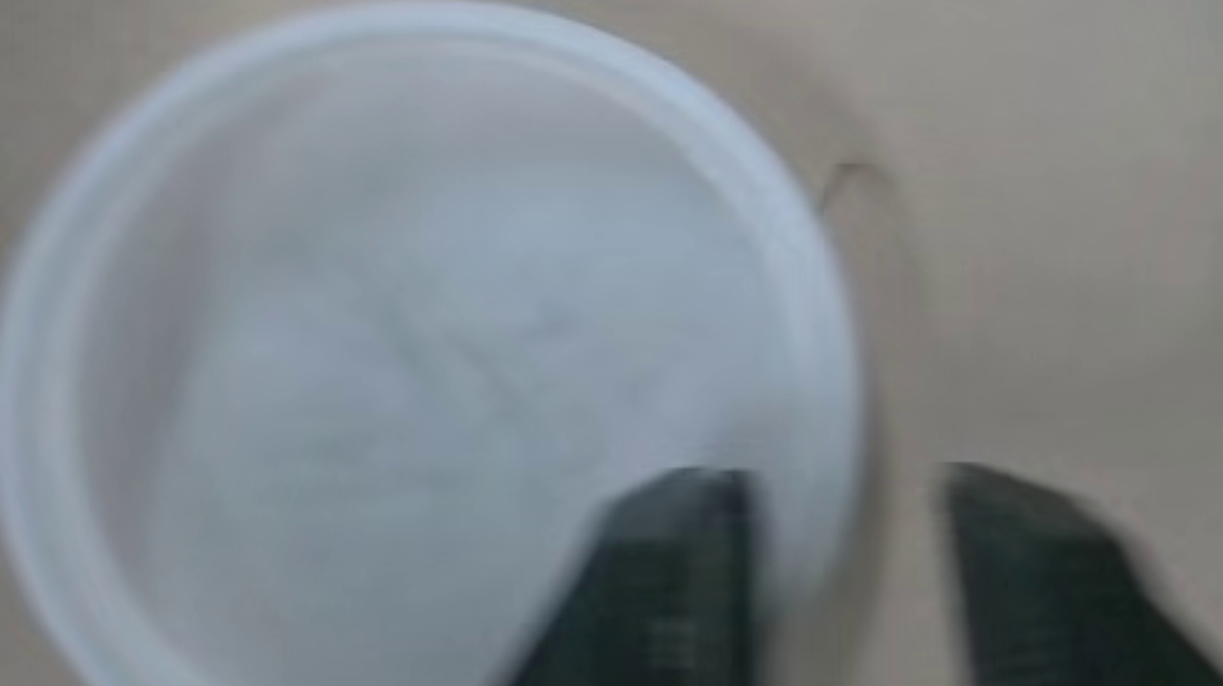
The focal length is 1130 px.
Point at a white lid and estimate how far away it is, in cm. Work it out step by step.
Position in the image: (417, 276)
Opposite edges: (37, 616), (780, 162)
Apparent span = √((780 − 37)² + (616 − 162)²) = 871 px
Actual span ≈ 7.5 cm
Distance = focal length × actual span / apparent span = 1130 × 7.5 / 871 = 9.7 cm
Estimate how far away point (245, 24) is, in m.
0.095
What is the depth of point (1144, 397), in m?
0.106
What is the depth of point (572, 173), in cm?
9.8
